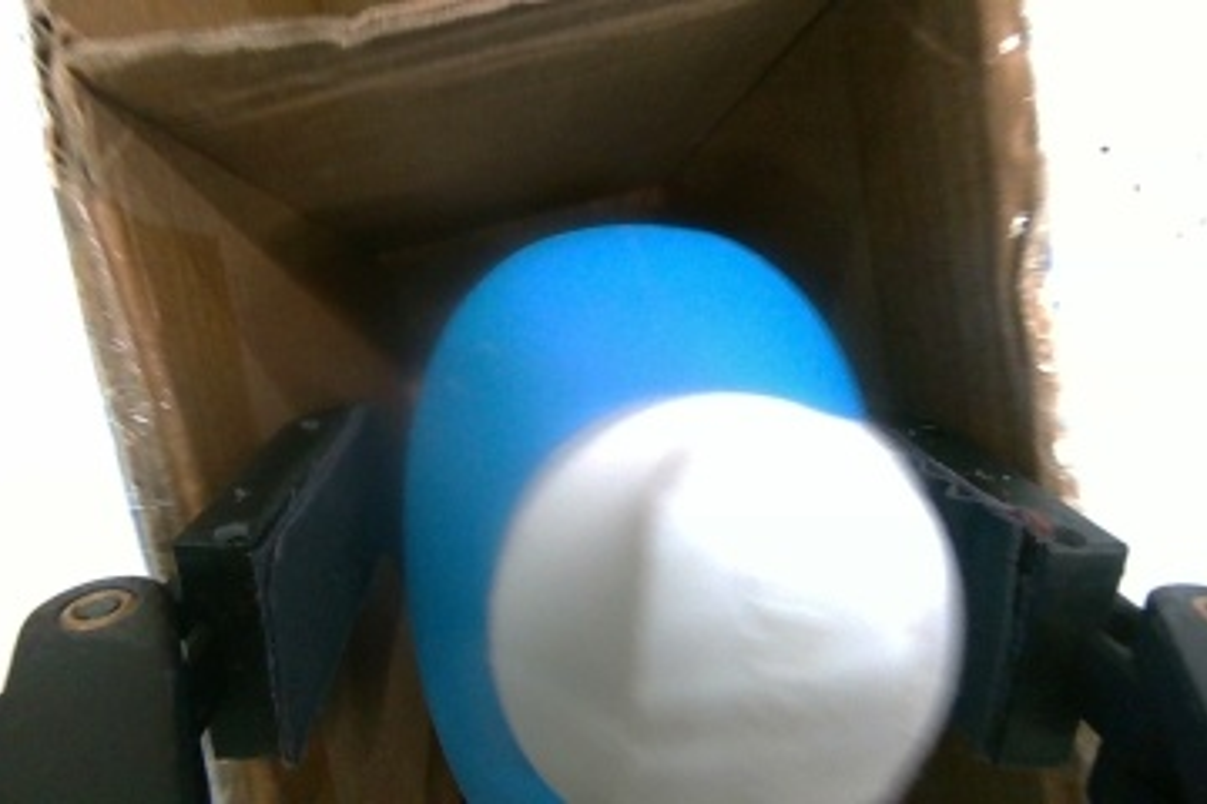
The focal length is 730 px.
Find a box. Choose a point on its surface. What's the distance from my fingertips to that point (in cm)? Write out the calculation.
Where the fingertips would meet: pixel (599, 451), depth ≈ 11.4 cm
Box: pixel (320, 149), depth ≈ 11.0 cm
Forward = object depth − fingertip depth = 11.0 − 11.4 = -0.4 cm
Right of the fingertips ≈ -4.2 cm
Down from the fingertips ≈ -4.6 cm
Distance = √(forward² + right² + down²) = √((-0.4)² + (-4.2)² + (-4.6)²) = 6.2 cm
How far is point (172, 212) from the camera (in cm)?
8.9
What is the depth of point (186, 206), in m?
0.093
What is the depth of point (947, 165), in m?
0.086
